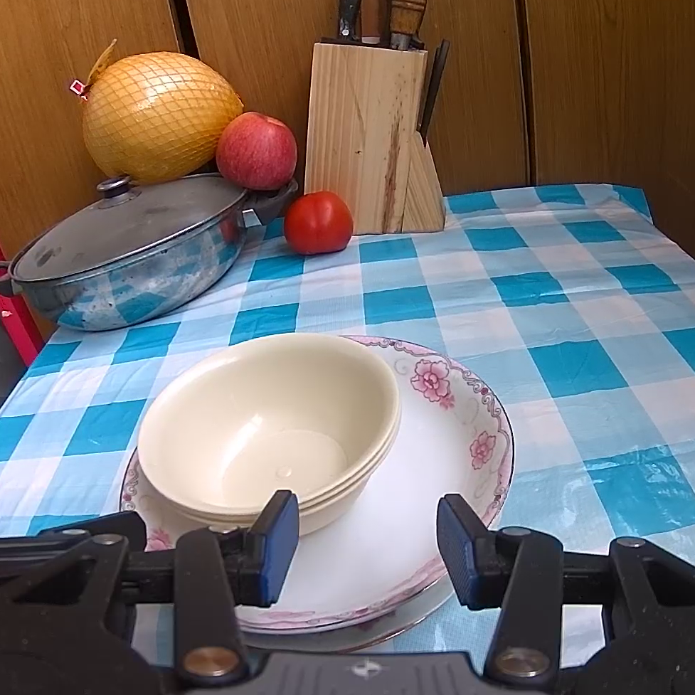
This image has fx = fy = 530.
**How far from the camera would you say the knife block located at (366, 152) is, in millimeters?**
roughly 506 mm

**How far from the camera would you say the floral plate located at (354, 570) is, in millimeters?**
roughly 221 mm

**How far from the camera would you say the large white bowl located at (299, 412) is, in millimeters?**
roughly 267 mm

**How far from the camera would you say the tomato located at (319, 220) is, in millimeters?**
roughly 499 mm

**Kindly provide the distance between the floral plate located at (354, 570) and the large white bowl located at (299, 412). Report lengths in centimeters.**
roughly 8.6 cm

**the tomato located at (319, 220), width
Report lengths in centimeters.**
roughly 6.8 cm

